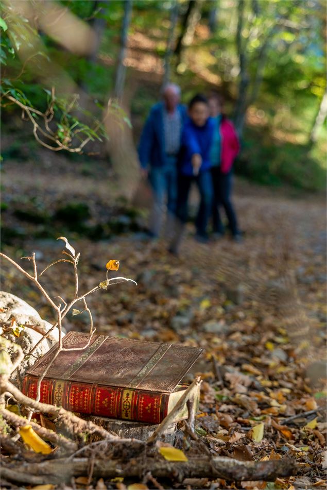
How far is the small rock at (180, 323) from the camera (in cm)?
526.2
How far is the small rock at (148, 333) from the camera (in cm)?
496.9
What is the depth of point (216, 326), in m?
5.25
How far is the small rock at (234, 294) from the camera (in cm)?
610.5
